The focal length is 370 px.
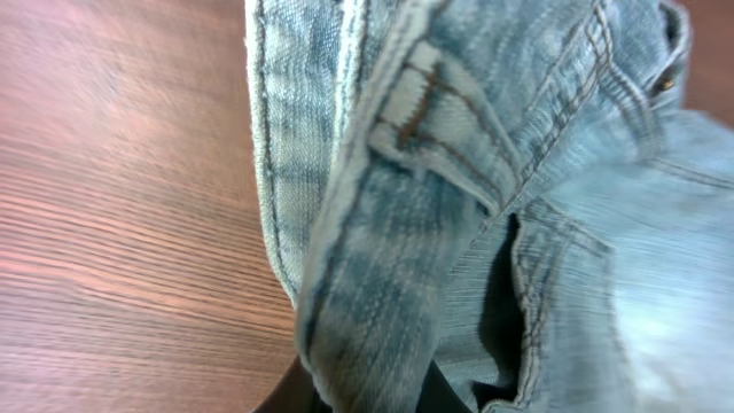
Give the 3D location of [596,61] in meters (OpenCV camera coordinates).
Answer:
(0.125, -0.080, 0.201)

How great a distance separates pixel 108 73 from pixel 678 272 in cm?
32.8

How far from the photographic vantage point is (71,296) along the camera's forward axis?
0.16 m

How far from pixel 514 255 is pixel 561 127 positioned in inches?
2.86

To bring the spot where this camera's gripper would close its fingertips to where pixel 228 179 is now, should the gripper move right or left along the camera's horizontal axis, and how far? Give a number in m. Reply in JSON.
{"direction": "left", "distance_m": 0.062}

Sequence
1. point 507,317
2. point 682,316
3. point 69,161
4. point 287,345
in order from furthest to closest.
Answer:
point 682,316, point 507,317, point 287,345, point 69,161

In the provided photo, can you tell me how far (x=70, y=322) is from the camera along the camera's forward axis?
0.532 ft

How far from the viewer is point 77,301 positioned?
6.36 inches

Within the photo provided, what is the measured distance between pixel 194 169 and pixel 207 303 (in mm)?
63

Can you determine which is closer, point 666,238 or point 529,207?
point 529,207

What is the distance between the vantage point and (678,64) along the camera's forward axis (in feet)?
0.71

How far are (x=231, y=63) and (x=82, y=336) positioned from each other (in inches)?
5.43

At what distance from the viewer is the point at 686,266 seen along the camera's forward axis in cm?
23.2

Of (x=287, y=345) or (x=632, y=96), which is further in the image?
(x=632, y=96)

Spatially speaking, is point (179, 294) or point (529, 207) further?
point (529, 207)

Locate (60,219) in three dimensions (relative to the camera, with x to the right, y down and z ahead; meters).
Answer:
(-0.130, 0.005, 0.156)

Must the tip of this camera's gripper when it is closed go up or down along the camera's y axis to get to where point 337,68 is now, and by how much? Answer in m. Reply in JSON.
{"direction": "up", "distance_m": 0.095}

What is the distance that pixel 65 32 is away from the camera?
147 mm

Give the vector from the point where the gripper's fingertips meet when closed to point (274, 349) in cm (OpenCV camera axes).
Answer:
(-4.5, 3.7, 8.9)

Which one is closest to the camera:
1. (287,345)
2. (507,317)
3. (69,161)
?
(69,161)

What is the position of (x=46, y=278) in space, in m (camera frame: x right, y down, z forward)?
(-0.138, 0.030, 0.158)

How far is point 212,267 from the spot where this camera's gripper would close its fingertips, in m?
0.10

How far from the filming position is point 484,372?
0.20 m

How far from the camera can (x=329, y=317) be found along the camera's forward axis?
0.311 ft

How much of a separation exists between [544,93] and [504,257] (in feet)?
0.29

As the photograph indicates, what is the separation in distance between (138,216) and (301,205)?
71 mm

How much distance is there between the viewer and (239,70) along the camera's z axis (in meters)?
0.16
